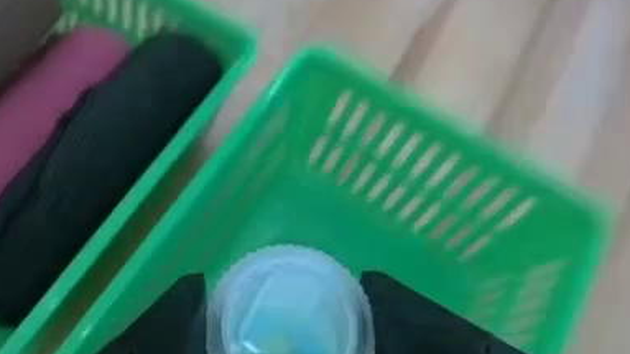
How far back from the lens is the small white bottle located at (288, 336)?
9.6 cm
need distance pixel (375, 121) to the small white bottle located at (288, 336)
11.7 cm
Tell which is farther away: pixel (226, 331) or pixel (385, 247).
Pixel (385, 247)
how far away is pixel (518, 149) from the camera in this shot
27.8 cm
